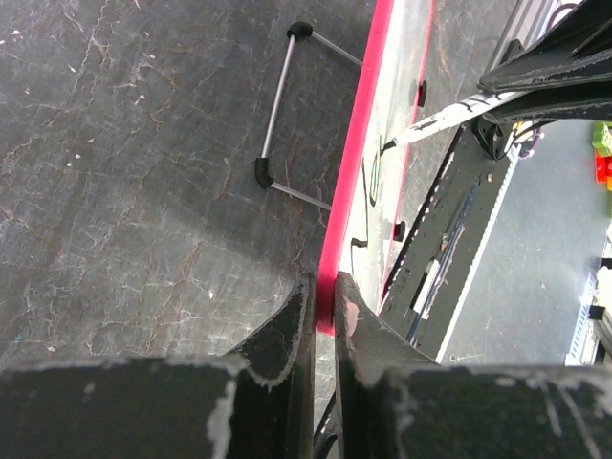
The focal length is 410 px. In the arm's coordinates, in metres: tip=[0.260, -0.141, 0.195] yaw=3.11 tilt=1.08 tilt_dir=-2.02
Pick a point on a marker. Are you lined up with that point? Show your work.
Marker: at (474, 105)
Spot straight below the gripper: (170, 268)
Error right in the image: about 0.087 m
Error up in the image: about 0.083 m
Image right, in the arm's axes = (cos(yaw), sin(yaw)) = (cos(3.11), sin(3.11)) = (-1.000, 0.032)
Image up, in the arm's axes = (-sin(yaw), cos(yaw)) = (-0.032, -1.000)
Move = error right * image right + error up * image up = 0.087 * (-1.000, 0.032) + 0.083 * (-0.032, -1.000) = (-0.090, -0.080) m
Target = tip + move = (0.260, -0.141) + (-0.090, -0.080) = (0.170, -0.221) m
Distance to move = sqrt((-0.090)^2 + (-0.080)^2) = 0.120 m
Lined up (within 0.02 m)? 0.120 >= 0.02, so no
